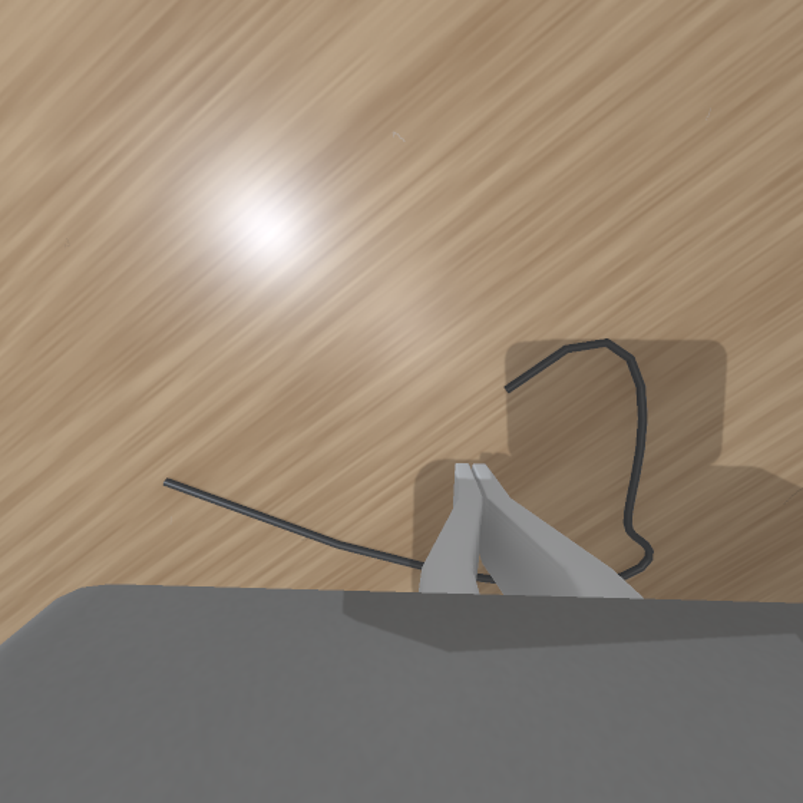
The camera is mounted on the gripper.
What's the along-axis gap between the gripper tips and the surface at column 72, row 204 in meters? Round it.
Answer: 0.03 m along the approach axis.
Report the horizontal and vertical correction that brings the gripper in line with the surface at column 72, row 204. I need it in meters. Round it.
Answer: Shift it 0.14 m left and 0.10 m up.
Give the distance from the end effector fingertips to the surface at column 276, row 485. I need it in meters. Round it.
Answer: Roughly 0.09 m.
